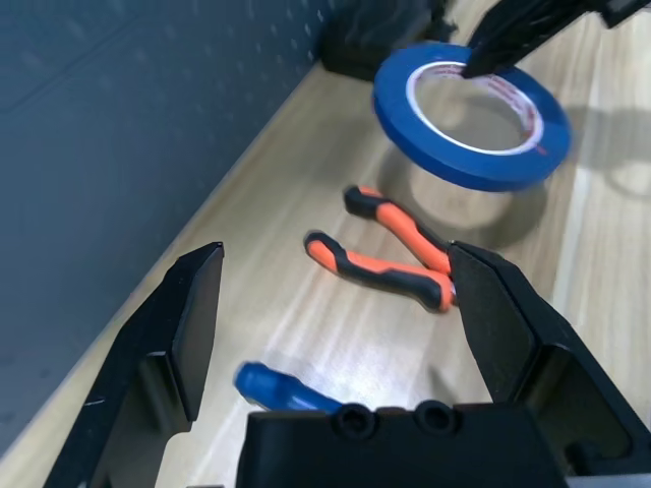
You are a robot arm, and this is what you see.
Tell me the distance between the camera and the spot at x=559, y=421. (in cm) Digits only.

8.3

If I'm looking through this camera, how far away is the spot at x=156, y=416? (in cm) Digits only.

8.3

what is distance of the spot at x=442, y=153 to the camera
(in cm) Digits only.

21.0

